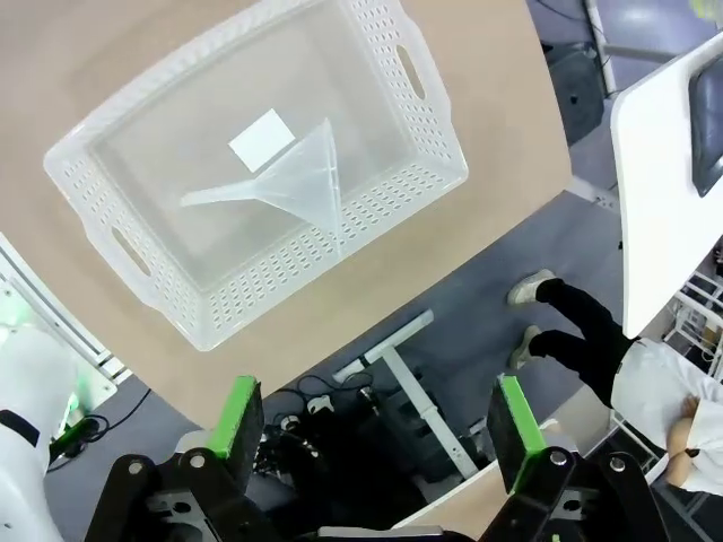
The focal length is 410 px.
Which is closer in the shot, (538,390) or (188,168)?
(188,168)

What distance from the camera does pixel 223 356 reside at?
1.413 ft

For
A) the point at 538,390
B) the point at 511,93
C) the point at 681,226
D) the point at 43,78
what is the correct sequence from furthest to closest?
1. the point at 538,390
2. the point at 681,226
3. the point at 511,93
4. the point at 43,78

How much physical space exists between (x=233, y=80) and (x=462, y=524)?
55.27 inches

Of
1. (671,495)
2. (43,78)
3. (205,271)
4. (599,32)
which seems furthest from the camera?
(671,495)

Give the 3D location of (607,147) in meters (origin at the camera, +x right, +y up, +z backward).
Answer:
(1.181, 0.629, -1.687)

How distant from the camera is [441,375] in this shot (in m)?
1.903

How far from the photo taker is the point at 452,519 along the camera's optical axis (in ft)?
3.711

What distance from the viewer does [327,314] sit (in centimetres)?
45.9

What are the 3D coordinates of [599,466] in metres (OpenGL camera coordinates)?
(0.060, -0.049, -0.085)

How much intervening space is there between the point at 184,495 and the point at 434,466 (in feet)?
5.676

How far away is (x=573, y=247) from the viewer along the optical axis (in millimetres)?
1907

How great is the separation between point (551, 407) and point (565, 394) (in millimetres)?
136

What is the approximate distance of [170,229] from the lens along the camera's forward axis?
35.0 cm

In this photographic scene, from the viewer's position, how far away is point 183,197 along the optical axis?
0.343 m

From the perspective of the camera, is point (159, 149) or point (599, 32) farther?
point (599, 32)

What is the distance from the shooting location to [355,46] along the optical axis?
0.339m

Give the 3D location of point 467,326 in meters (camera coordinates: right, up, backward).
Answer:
(0.468, -0.231, -1.830)

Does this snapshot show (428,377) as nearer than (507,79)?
No

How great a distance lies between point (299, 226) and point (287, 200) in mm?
40

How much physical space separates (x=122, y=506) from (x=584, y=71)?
1.463m

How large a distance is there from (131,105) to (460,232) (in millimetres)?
376

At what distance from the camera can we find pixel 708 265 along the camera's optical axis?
2.670 m
